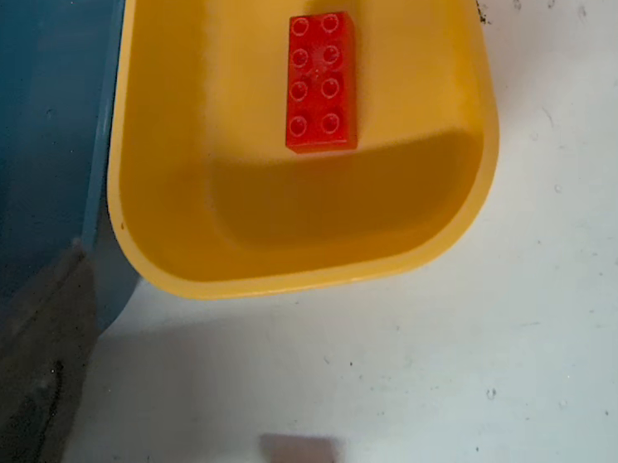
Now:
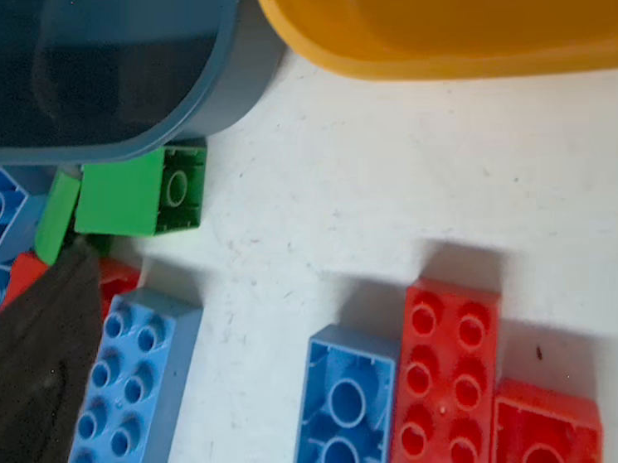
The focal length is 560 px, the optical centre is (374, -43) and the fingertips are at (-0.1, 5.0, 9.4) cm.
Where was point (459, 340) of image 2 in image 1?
out of view
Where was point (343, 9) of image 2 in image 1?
[199, 220]
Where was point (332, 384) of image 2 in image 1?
out of view
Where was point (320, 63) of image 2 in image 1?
[169, 289]
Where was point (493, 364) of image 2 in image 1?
out of view
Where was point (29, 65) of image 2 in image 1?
out of view
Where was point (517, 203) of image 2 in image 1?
[352, 386]
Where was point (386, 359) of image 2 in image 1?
out of view
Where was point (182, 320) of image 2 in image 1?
out of view
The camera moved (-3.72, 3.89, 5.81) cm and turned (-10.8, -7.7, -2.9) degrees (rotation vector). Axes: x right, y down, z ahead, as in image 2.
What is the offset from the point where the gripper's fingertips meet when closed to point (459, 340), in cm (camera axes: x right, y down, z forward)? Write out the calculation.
Match in image 1: out of view, so can't triangulate
Estimated depth ≈ 18.4 cm
Right of the camera ≈ 2.8 cm
Down from the camera ≈ 11.8 cm
Offset = (right, down, depth) - fingertips = (2.8, 11.8, 18.4) - (-0.1, 5.0, 9.4) = (2.9, 6.8, 9.0) cm
Between the fingers? no
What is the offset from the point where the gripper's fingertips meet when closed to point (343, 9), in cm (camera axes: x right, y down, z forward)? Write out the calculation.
Match in image 1: (199, 220)
Lens distortion: small, but non-square pixels can throw off triangulation
Estimated depth ≈ 24.1 cm
Right of the camera ≈ -1.4 cm
Down from the camera ≈ 2.1 cm
Offset = (right, down, depth) - fingertips = (-1.4, 2.1, 24.1) - (-0.1, 5.0, 9.4) = (-1.3, -2.9, 14.7) cm
Between the fingers? no
